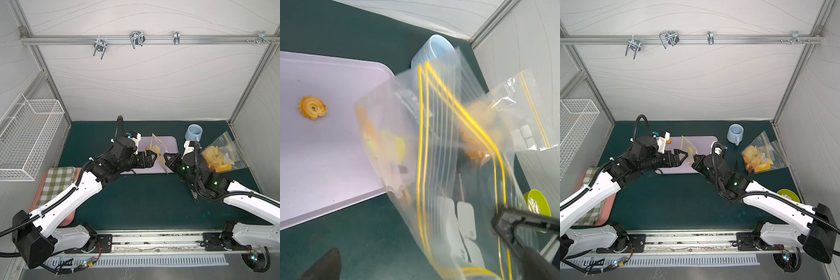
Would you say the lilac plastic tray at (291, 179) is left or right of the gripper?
left
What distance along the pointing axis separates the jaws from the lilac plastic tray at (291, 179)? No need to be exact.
approx. 0.18 m
